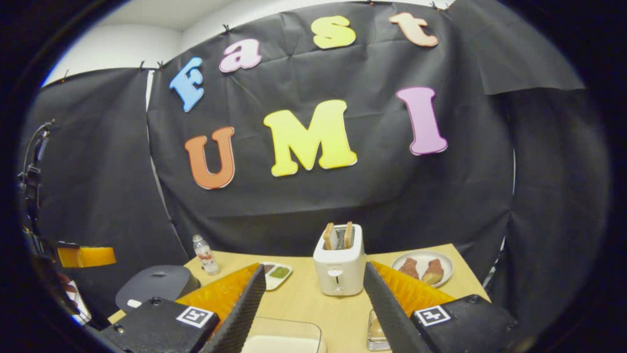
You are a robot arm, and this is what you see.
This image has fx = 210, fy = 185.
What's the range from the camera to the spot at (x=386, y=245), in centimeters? 78.7
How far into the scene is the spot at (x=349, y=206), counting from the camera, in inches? 31.2
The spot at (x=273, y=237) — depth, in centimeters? 86.6
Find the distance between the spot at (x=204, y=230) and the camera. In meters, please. 0.932
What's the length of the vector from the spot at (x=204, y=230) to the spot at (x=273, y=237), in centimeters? 41.6
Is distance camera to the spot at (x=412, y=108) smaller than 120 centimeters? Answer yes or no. yes
